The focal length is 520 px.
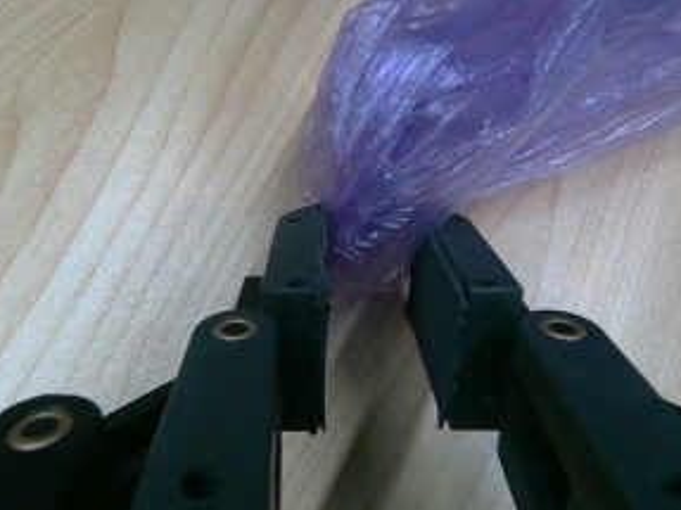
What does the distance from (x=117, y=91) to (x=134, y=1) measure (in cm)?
3.4

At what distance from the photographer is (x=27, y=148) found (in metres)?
0.126

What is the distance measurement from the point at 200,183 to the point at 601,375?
94 mm

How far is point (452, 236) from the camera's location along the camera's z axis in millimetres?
91

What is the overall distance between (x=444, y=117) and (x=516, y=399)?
5.8cm

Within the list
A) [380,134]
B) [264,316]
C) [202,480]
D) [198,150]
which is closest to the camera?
[202,480]

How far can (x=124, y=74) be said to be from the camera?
0.136 meters

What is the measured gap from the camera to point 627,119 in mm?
112

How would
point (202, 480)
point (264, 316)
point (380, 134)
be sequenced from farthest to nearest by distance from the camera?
point (380, 134) → point (264, 316) → point (202, 480)

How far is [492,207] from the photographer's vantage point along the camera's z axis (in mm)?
108

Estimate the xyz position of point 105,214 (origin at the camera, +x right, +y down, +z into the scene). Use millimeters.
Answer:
(-55, -10, 119)

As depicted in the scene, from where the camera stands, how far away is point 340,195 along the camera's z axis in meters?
0.099

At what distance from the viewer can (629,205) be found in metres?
0.123

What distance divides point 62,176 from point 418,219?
87 millimetres

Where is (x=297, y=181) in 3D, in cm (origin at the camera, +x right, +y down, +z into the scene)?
(-1.0, -1.7, 12.1)

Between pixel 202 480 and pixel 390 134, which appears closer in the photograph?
pixel 202 480

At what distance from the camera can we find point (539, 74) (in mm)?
116

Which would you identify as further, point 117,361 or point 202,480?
point 117,361

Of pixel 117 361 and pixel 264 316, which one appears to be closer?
pixel 264 316

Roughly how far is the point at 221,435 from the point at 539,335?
0.142 ft

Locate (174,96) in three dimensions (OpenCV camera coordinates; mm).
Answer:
(-44, -42, 133)

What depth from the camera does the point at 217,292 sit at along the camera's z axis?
0.368ft

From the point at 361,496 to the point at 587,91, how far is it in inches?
3.84
